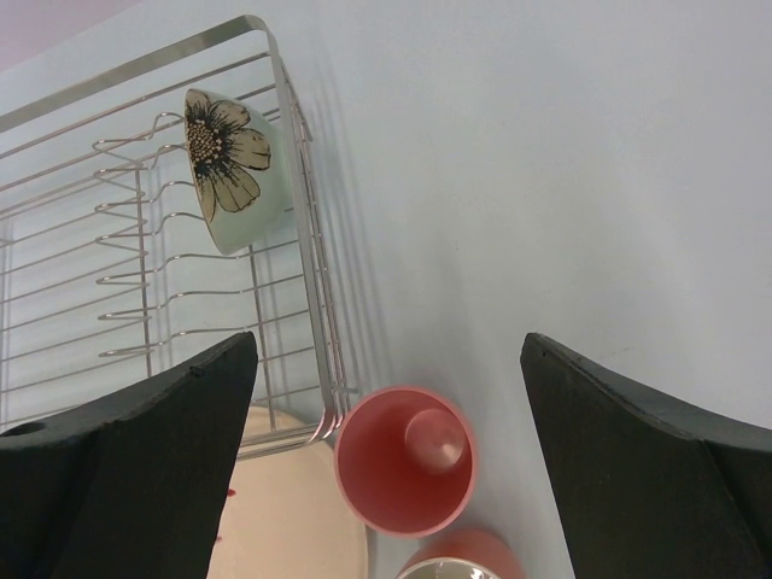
### Please work out how wide the painted flower is. Report lengths in millimeters.
52 millimetres

### Length of the painted flower in millimeters?
73 millimetres

### Find the depth of the painted flower. Report lengths in millimeters.
301 millimetres

### Let me know the depth of the pink cup at column 405, row 451. Report lengths in millimeters.
340 millimetres

